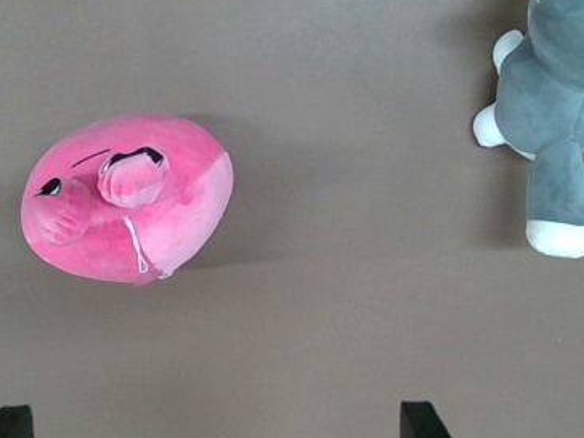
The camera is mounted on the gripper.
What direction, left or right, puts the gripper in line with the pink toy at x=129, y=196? Left for the pink toy at x=129, y=196.
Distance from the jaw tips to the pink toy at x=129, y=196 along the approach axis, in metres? Roughly 0.285 m ahead of the tips.
